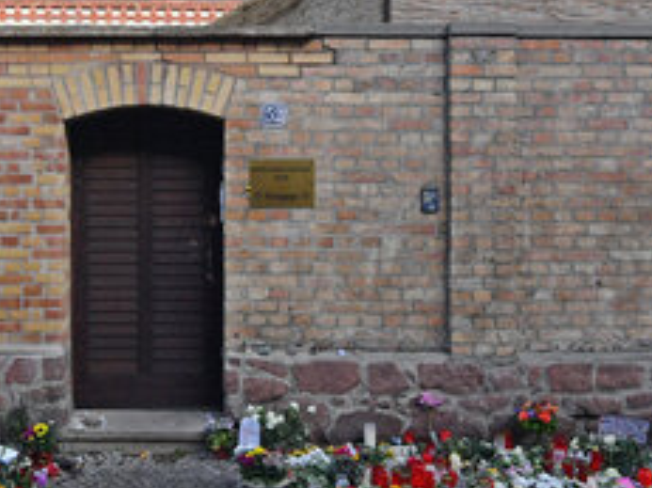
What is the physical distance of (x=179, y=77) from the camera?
589cm

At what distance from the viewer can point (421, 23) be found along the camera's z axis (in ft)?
20.2

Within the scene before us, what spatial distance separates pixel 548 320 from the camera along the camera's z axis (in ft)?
21.3

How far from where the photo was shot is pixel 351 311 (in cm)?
622

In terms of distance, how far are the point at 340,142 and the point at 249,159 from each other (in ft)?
2.08

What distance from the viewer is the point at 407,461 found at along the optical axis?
19.5 feet

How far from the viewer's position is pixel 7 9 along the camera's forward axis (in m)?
19.5

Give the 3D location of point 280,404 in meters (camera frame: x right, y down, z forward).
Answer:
(-0.35, 1.10, 6.17)

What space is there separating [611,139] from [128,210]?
3.41 metres

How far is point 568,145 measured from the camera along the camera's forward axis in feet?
21.1

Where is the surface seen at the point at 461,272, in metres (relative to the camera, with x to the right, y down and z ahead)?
(0.87, 0.17, 6.27)

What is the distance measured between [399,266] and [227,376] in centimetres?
141

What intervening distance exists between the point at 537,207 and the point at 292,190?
1.69 m

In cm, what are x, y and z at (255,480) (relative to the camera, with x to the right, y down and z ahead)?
(-48, 148, 562)

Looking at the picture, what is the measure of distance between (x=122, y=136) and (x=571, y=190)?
3.17 m

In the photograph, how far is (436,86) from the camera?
6.20 meters

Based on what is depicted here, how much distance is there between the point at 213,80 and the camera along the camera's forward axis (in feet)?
19.5

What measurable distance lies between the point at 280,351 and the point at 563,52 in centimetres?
283
